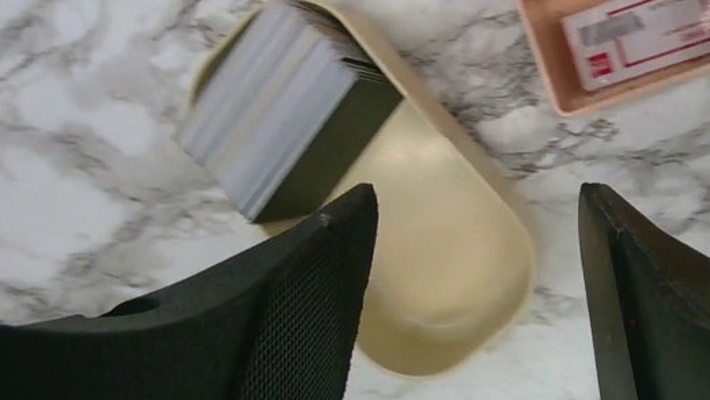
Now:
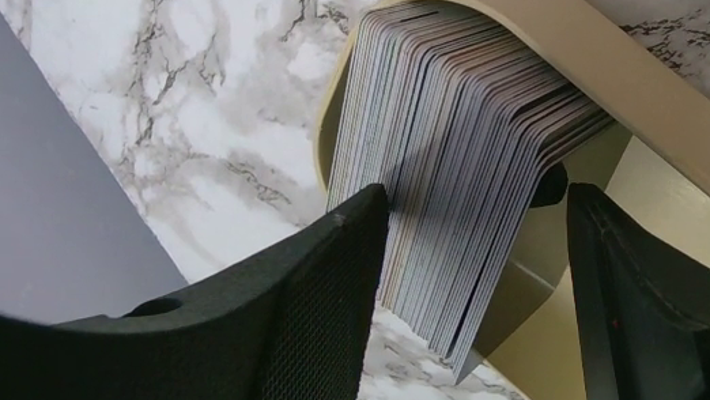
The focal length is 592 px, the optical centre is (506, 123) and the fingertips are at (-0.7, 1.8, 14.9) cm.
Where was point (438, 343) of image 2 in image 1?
[243, 199]
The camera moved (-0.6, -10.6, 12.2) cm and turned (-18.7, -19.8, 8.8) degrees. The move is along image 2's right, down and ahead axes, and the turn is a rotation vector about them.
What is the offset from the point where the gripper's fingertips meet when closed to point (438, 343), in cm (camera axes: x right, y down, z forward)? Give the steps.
Match in image 1: (243, 199)
Lens distortion: small
Corrected for the turn = (243, 199) rotated by (18.7, 19.8, -8.8) degrees = (462, 26)
Parallax in y = 26 - 343 = -317 px
Pixels from centre = 26 - 123 = -97 px
Depth = (focal length * move down - pixels from centre * move ahead) / parallax = (592 * (-10.6) - (-97) * 12.2) / (-317) = (-6275.2 - (-1183.4)) / (-317) = -5091.8 / (-317) = 16.1 cm
Right of the camera = (x - centre x) * depth / focal length = (438 - 506) * 16.1 / 592 = -1.8 cm
Down from the camera = (y - centre y) * depth / focal length = (343 - 123) * 16.1 / 592 = 6.0 cm
Offset = (right, down, depth) - fingertips = (-1.8, 6.0, 16.1) - (-0.7, 1.8, 14.9) = (-1.1, 4.2, 1.2) cm
Between the fingers? no
